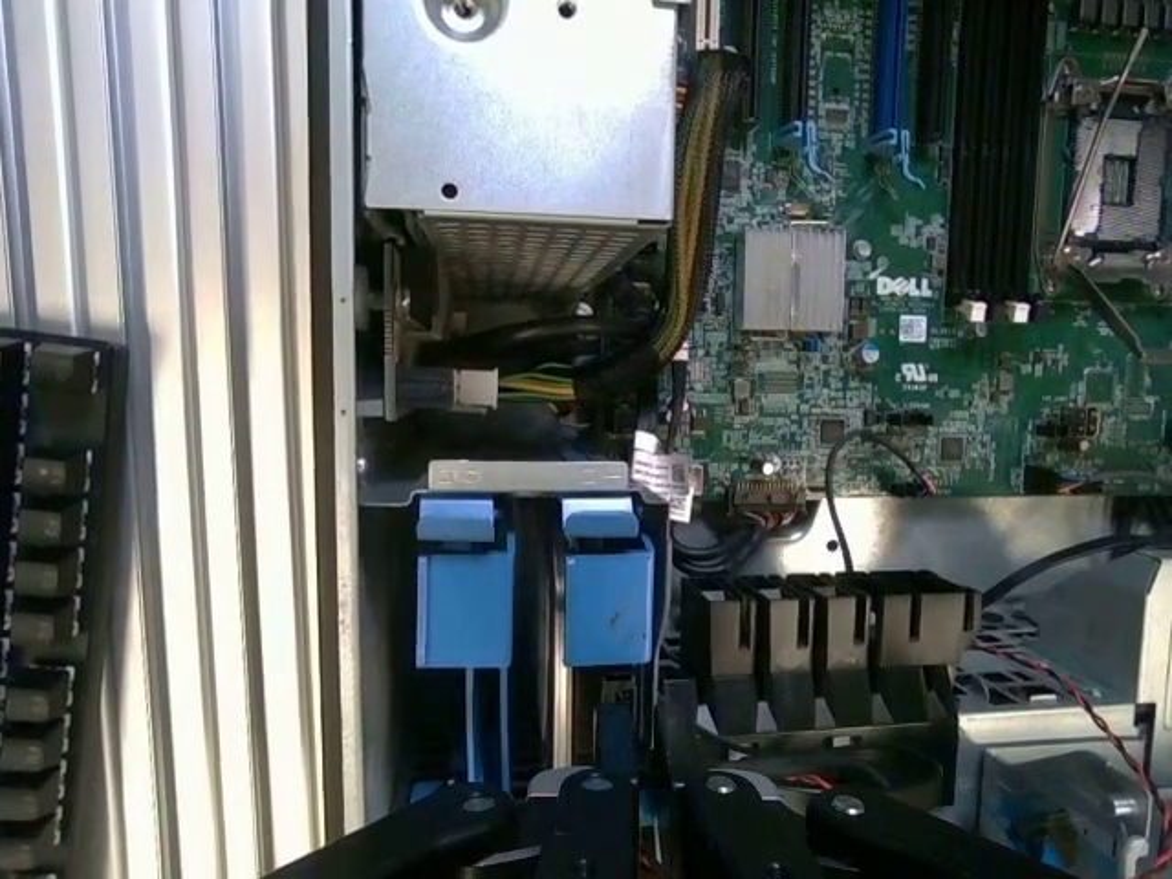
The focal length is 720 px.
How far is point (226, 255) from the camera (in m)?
0.292
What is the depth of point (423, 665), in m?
0.157
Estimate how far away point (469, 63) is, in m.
0.140
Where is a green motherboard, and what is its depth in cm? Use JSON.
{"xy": [995, 401], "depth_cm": 32.0}
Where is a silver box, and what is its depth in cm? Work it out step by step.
Location: (522, 118)
Edges: (367, 148), (672, 148)
Size in pixels = 672 - 367 = 305 px
Real size: about 6.1 cm
Depth = focal length * real size / size in pixels = 720 * 6.1 / 305 = 14.4 cm
